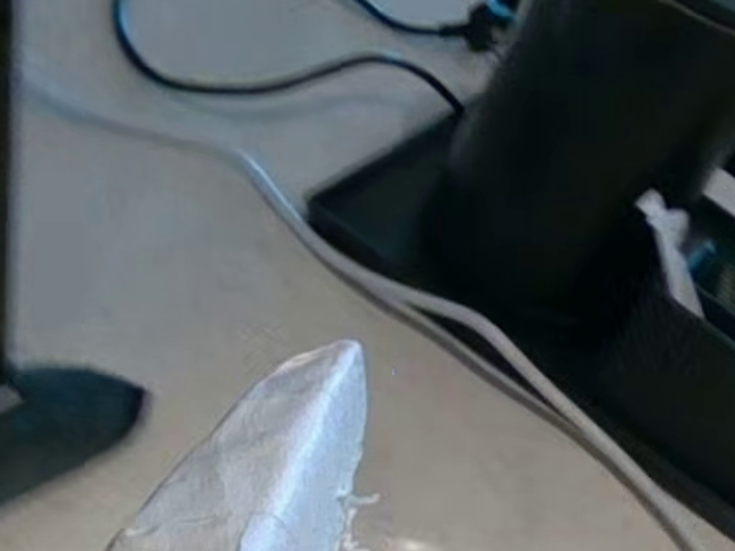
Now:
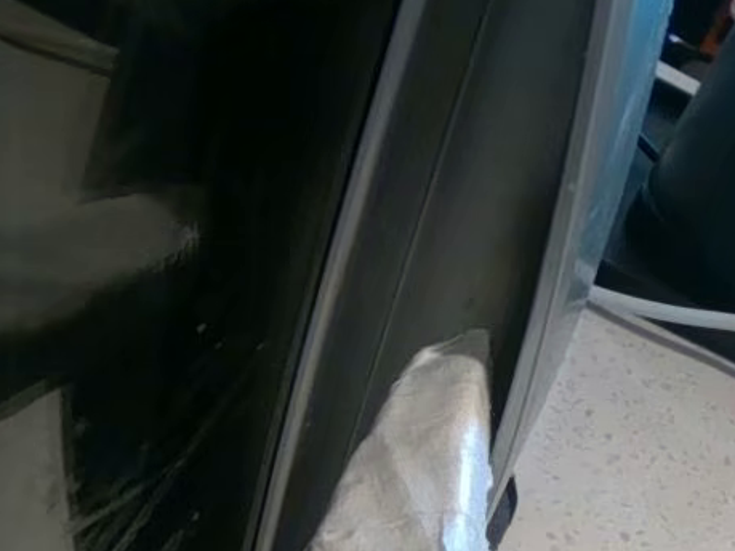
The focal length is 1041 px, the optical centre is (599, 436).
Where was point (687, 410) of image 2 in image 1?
[394, 384]
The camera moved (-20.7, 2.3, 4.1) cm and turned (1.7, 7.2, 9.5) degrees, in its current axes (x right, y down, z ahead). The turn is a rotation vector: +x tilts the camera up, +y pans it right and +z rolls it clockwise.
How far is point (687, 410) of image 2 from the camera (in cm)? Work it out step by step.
In image 1: (394, 384)
Lens distortion: small
Without the rotation = (394, 384) rotated by (-1.7, -7.2, -9.5) degrees = (251, 460)
Parallax in x = 251 - 687 = -436 px
Pixels from centre = 251 - 599 = -348 px
Depth = (focal length · move right - pixels from centre · move ahead) / parallax = (1041 · (-20.7) - (-348) · 4.1) / (-436) = (-21548.7 - (-1426.8)) / (-436) = -20121.9 / (-436) = 46.2 cm
